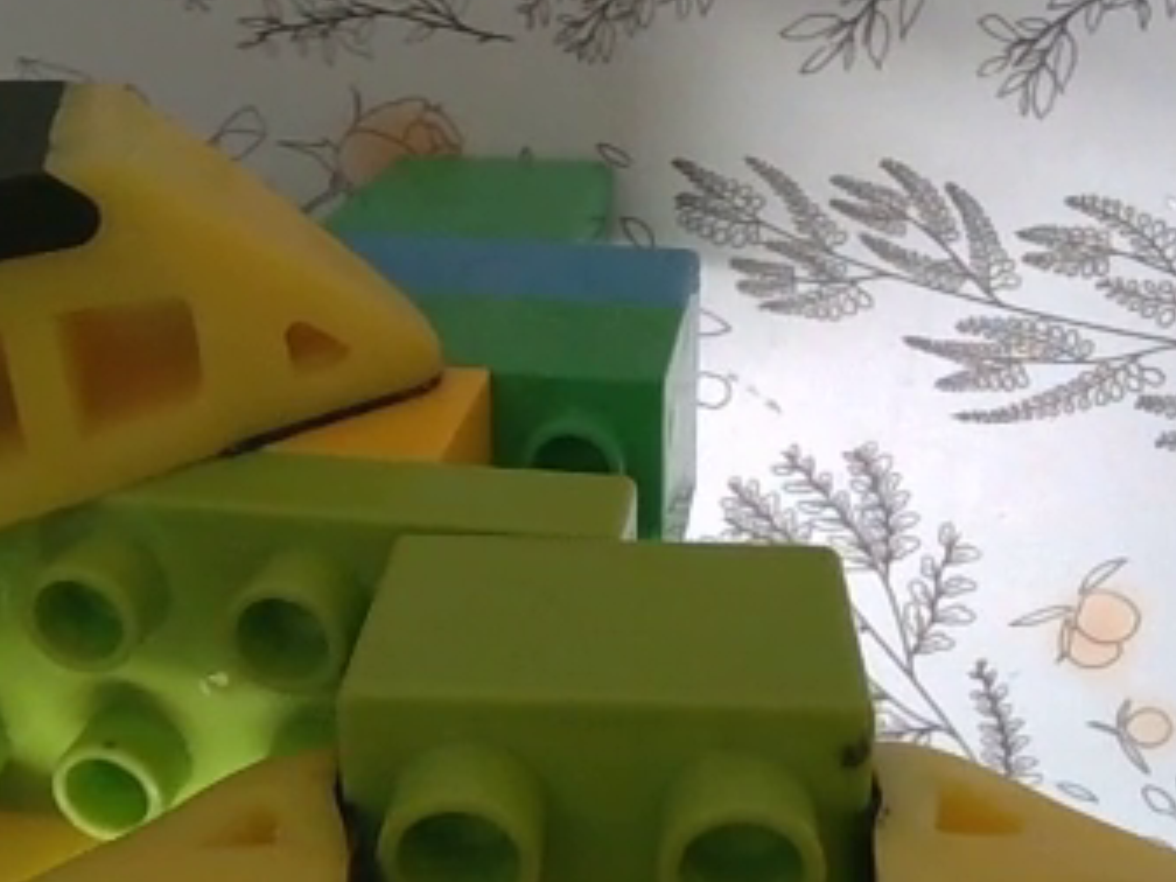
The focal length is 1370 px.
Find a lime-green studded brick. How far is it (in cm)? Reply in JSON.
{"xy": [603, 747], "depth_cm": 8.0}
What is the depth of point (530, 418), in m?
0.127
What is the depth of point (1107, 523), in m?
0.201
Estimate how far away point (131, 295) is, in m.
0.100
